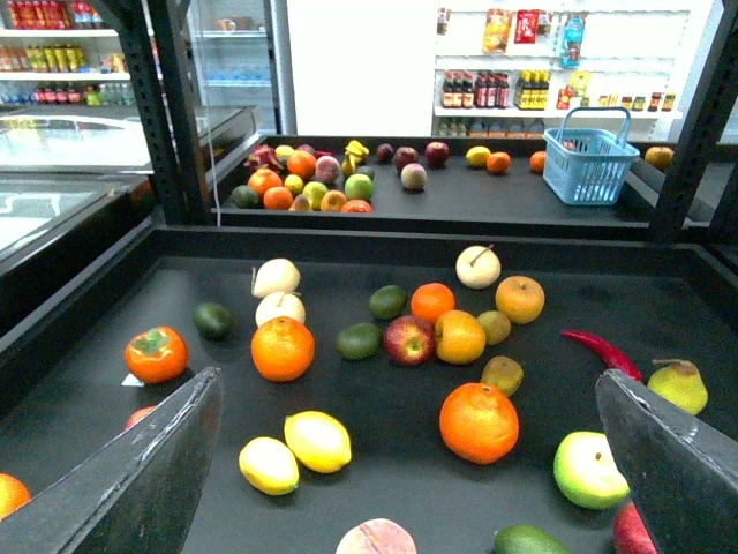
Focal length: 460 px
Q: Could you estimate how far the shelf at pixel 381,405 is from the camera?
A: Around 672 mm
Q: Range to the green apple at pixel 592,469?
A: Around 516 mm
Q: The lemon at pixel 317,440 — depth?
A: Around 565 mm
